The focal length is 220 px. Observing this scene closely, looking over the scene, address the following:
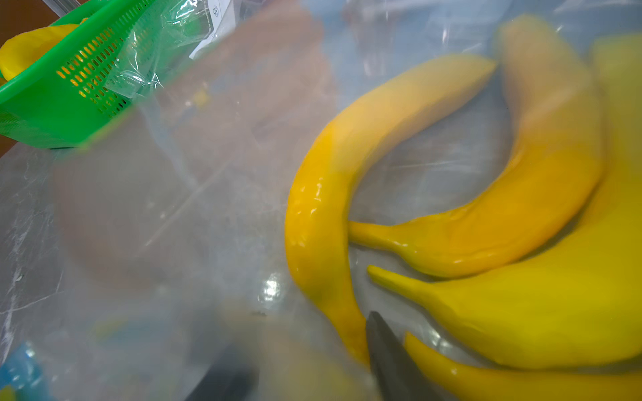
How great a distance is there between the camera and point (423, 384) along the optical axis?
2.36 inches

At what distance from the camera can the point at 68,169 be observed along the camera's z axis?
0.316m

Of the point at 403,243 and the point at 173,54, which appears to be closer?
the point at 403,243

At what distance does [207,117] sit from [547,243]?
0.983 feet

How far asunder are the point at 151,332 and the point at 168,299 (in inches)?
0.74

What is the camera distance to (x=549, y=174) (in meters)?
0.095

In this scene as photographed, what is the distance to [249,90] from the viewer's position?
264 mm

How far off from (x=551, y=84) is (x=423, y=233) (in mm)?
94

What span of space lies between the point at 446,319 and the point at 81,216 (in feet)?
1.118

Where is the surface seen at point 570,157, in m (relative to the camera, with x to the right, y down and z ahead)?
(0.108, -0.015, 0.095)

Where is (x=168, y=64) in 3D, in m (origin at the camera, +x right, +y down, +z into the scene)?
(-0.204, -0.172, 0.316)

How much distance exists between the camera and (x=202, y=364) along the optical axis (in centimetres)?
12.6

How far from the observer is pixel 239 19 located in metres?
0.261

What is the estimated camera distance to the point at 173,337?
140 mm

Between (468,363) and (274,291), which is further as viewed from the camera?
(274,291)

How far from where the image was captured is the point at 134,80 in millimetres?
308

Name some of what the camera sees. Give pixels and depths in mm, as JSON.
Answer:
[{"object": "bananas", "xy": [503, 215], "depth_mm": 97}]

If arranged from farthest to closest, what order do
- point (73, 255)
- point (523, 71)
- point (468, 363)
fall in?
point (73, 255) > point (523, 71) > point (468, 363)
